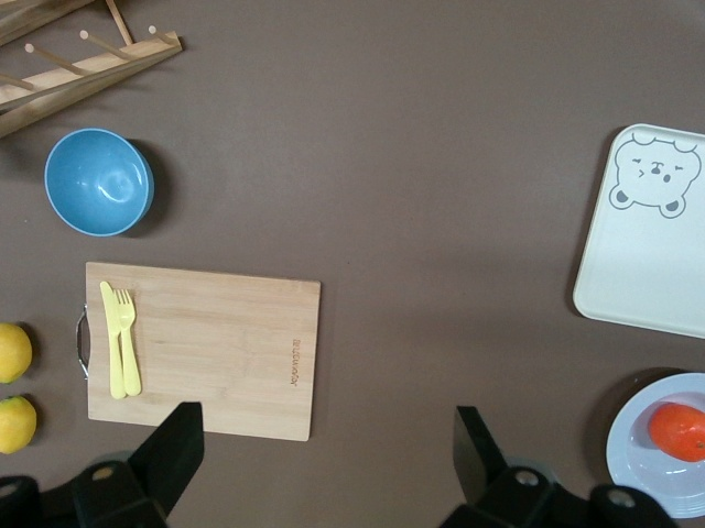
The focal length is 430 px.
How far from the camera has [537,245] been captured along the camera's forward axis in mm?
589

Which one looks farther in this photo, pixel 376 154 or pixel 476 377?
pixel 476 377

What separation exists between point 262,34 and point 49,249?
425 mm

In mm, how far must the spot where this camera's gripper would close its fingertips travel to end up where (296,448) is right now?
525

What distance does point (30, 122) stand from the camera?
22.69 inches

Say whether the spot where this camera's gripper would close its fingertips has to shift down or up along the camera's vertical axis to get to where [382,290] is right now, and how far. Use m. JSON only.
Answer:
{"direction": "up", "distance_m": 0.031}

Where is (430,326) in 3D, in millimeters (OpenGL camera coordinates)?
(106, -82, -609)

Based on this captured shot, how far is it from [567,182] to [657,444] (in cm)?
39.3

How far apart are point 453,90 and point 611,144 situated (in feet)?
0.733

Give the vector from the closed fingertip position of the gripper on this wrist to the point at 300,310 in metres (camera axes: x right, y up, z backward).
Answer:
(-0.067, 0.004, -0.432)

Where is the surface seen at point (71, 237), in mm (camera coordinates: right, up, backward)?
(-405, 45, -602)

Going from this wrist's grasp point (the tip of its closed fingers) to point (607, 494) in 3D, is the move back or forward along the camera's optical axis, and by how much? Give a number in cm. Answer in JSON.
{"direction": "back", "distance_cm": 6.7}

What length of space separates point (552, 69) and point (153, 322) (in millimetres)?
644

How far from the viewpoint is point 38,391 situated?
63.6cm

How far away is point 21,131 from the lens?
0.584 m

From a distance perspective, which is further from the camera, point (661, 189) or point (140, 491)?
point (661, 189)

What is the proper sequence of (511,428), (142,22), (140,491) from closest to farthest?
1. (140,491)
2. (142,22)
3. (511,428)

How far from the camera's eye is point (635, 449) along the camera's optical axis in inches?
24.15

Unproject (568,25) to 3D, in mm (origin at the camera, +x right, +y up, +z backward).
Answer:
(276, 315, -548)

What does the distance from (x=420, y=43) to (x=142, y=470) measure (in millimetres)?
580

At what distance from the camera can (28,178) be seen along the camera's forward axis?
1.943ft

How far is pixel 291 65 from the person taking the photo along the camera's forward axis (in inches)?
22.13

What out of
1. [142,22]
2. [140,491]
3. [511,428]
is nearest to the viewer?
[140,491]

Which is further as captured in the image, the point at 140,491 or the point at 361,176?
the point at 361,176

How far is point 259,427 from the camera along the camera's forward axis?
625 millimetres

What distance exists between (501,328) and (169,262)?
0.482 m

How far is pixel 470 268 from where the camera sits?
596 mm
